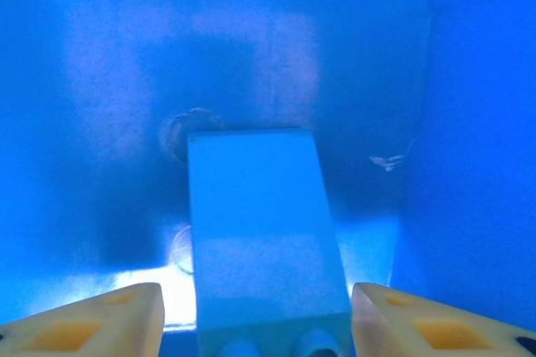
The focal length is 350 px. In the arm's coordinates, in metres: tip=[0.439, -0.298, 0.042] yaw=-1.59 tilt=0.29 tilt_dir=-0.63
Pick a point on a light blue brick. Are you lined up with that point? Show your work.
Light blue brick: pixel (261, 232)
Going straight down, the gripper lands at: (257, 302)
Gap right in the image ≈ 0.000 m
Gap up in the image ≈ 0.025 m
Image right, in the arm's axes = (cos(yaw), sin(yaw)) = (cos(-1.59), sin(-1.59)) = (-0.019, -1.000)
Image up, in the arm's axes = (-sin(yaw), cos(yaw)) = (1.000, -0.019)
Move = gap right × image right + gap up × image up = 0.000 × (-0.019, -1.000) + 0.025 × (1.000, -0.019) = (0.025, 0.000) m
New position = tip + move = (0.439, -0.298) + (0.025, 0.000) = (0.464, -0.298) m
Distance to move = √(0.025² + 0.000²) = 0.025 m
Lined up (within 0.02 m)? 0.025 ≥ 0.02, so no
